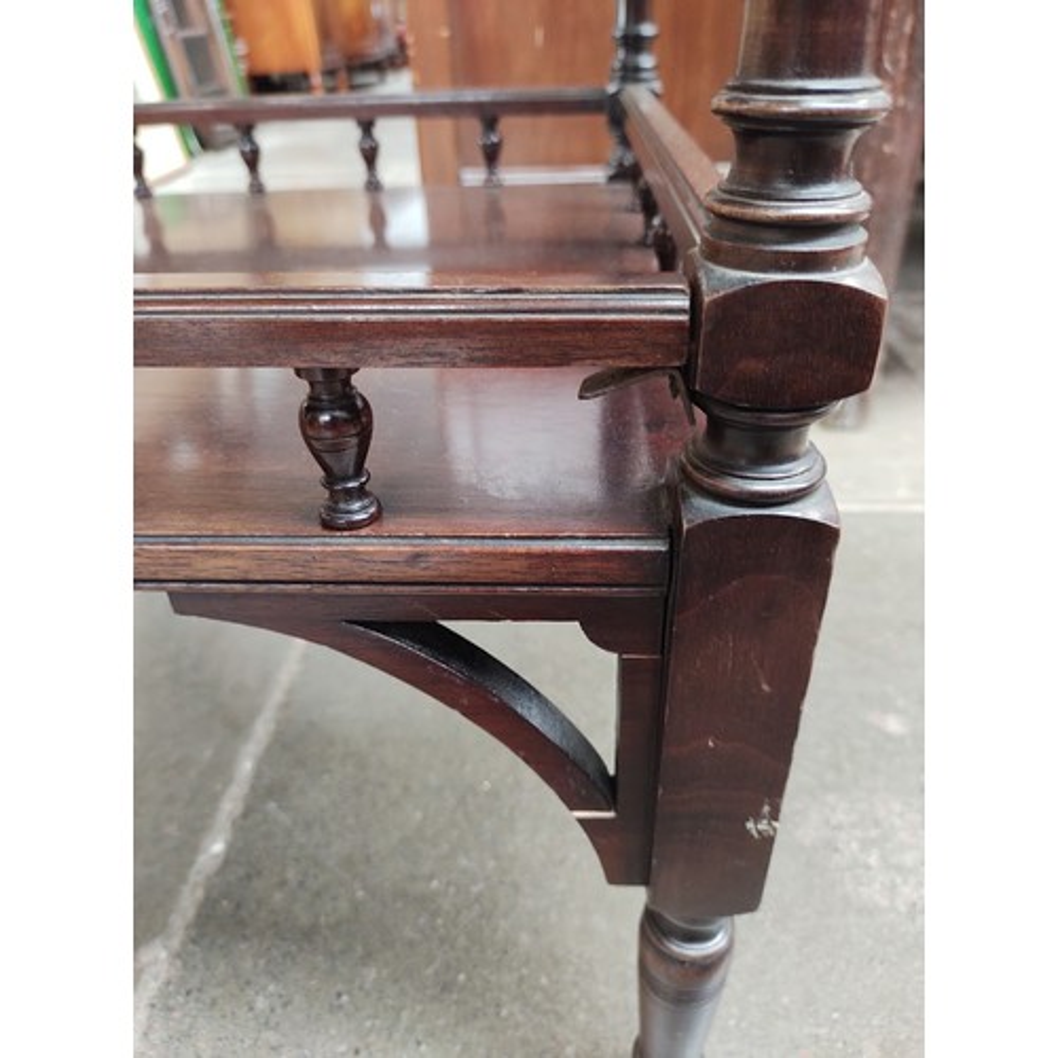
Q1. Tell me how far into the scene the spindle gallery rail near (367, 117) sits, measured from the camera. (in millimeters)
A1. 878

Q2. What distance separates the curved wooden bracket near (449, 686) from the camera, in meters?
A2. 0.533

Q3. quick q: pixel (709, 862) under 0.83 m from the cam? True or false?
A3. true

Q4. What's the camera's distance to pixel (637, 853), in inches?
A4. 22.5

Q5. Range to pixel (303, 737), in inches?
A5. 33.8

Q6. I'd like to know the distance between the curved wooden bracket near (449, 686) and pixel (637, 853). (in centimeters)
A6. 11.5

